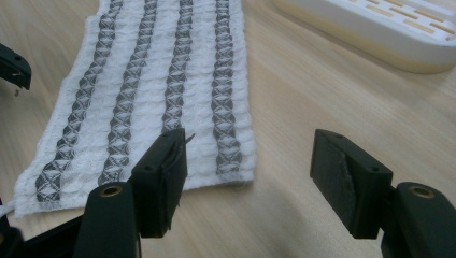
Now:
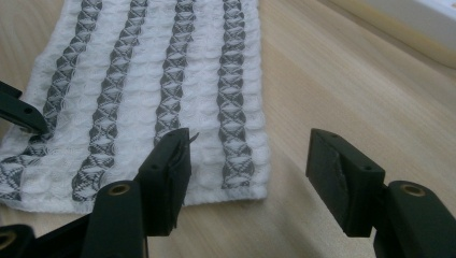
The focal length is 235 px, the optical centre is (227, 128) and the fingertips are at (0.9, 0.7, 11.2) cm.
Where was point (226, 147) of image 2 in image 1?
[219, 142]
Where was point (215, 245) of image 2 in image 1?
[213, 222]
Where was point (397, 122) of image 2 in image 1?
[363, 117]
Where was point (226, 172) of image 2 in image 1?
[219, 161]
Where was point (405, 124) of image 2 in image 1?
[370, 118]
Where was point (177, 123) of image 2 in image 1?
[180, 126]
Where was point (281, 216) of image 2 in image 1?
[267, 197]
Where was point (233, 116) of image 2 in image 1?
[225, 118]
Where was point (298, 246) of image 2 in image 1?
[287, 226]
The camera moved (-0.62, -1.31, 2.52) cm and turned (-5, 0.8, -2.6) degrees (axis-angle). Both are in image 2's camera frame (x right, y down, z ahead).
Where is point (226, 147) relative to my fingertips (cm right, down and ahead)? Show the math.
In image 1: (219, 142)
Lens distortion: small
With the camera's turn undone = (219, 142) rotated by (5, -0.8, 2.6) degrees = (216, 121)
Disparity in y = 121 − 147 = -26 px
Pixels from centre = 121 − 128 = -7 px
Depth = (focal length × move down − pixels from centre × move ahead) ÷ disparity = (235 × (-1.31) − (-7) × 2.52) ÷ (-26) = (-307.85 − (-17.64)) ÷ (-26) = -290.21 ÷ (-26) = 11.2 cm
Right of the camera = (x − centre x) × depth ÷ focal length = (226 − 227) × 11.2 ÷ 235 = 0.0 cm
Down from the camera = (y − centre y) × depth ÷ focal length = (147 − 128) × 11.2 ÷ 235 = 0.9 cm
From the fingertips = (right, down, depth) − fingertips = (0.0, 0.9, 11.2) − (0.9, 0.7, 11.2) = (-0.9, 0.2, 0.0) cm
Is that point where the fingertips would close? yes
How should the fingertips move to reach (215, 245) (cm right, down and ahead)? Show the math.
In image 1: (213, 222)
Lens distortion: small
With the camera's turn undone = (213, 222) rotated by (5, -0.8, 2.6) degrees = (207, 198)
Disparity in y = 198 − 245 = -47 px
Pixels from centre = 198 − 128 = 70 px
Depth = (focal length × move down − pixels from centre × move ahead) ÷ disparity = (235 × (-1.31) − 70 × 2.52) ÷ (-47) = (-307.85 − 176.4) ÷ (-47) = -484.25 ÷ (-47) = 10.3 cm
Right of the camera = (x − centre x) × depth ÷ focal length = (215 − 227) × 10.3 ÷ 235 = -0.5 cm
Down from the camera = (y − centre y) × depth ÷ focal length = (245 − 128) × 10.3 ÷ 235 = 5.1 cm
From the fingertips = (right, down, depth) − fingertips = (-0.5, 5.1, 10.3) − (0.9, 0.7, 11.2) = (-1.4, 4.4, -0.9) cm
Is that point where the fingertips would close? no
